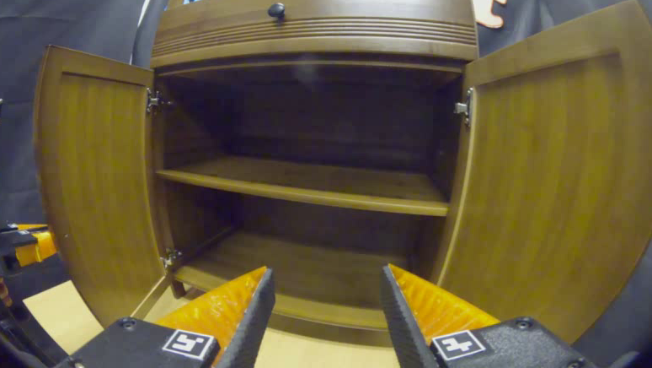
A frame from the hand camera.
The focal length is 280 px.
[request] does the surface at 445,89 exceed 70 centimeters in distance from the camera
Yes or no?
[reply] No.
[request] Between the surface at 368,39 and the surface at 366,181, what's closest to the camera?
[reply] The surface at 368,39, I think.
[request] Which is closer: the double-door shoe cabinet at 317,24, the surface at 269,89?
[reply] I'd say the double-door shoe cabinet at 317,24.
